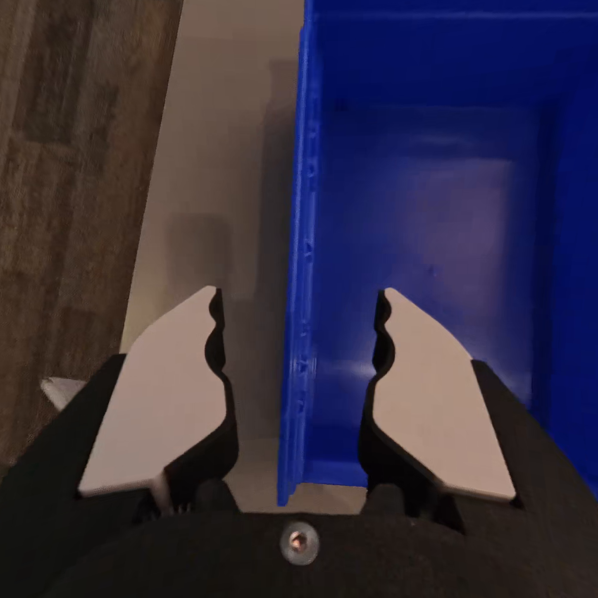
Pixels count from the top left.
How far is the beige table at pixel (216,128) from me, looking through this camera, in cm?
28.2 cm
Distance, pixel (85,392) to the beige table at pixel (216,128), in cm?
26.1 cm
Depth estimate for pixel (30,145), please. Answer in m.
1.075 m
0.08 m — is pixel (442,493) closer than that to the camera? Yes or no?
yes
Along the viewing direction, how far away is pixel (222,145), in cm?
28.0 cm
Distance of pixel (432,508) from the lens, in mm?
62 mm
